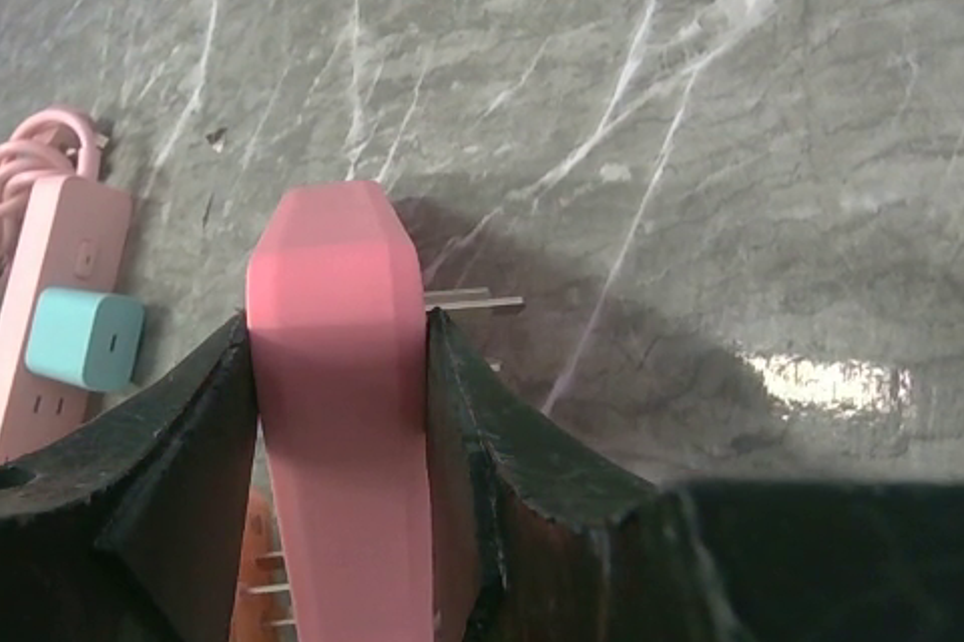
Operator: Moving straight at a fixed speed, which of the pink power strip located at 79,215 or the pink triangular socket block located at 334,275 would take the camera more seconds to touch?
Robot: the pink power strip
Operator: Moving leftward in the image from the pink triangular socket block located at 334,275, is the gripper heading toward or away from the pink power strip located at 79,215?
Robot: toward
Operator: To bring the teal charger located at 83,336 into the middle of the view after focusing on the pink triangular socket block located at 334,275, should I tell the operator to pan left or right?
Robot: left
